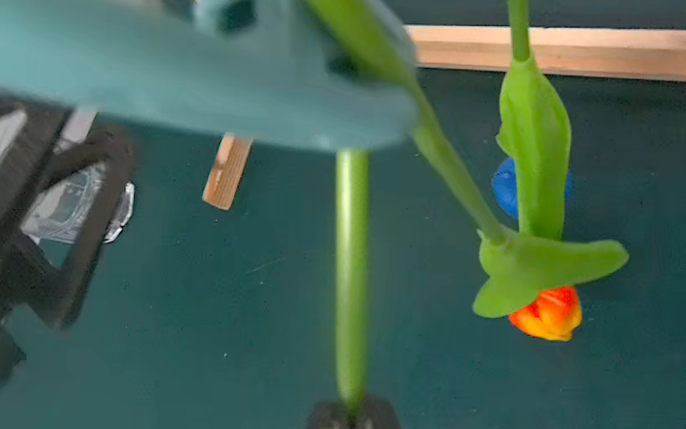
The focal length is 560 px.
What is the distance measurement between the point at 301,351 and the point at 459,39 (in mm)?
228

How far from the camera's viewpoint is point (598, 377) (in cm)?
32.5

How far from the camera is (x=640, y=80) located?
356mm

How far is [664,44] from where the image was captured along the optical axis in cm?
31.8

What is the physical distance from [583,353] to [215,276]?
26.6 cm

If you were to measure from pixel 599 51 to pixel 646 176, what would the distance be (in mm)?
76

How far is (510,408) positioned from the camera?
1.116 ft

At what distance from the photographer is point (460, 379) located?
0.355 metres

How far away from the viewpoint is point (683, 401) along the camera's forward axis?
0.307 metres

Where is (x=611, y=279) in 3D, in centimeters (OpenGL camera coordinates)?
(15.3, -3.1, -33.4)

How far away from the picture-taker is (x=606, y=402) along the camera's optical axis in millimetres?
321

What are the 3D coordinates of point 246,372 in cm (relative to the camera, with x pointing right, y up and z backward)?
(-6.9, -10.0, -42.1)

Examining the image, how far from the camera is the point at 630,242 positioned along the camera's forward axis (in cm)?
33.5

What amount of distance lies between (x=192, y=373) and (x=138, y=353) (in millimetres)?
59

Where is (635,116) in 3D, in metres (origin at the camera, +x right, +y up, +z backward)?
(0.183, 0.059, -0.351)

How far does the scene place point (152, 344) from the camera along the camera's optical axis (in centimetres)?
46.5
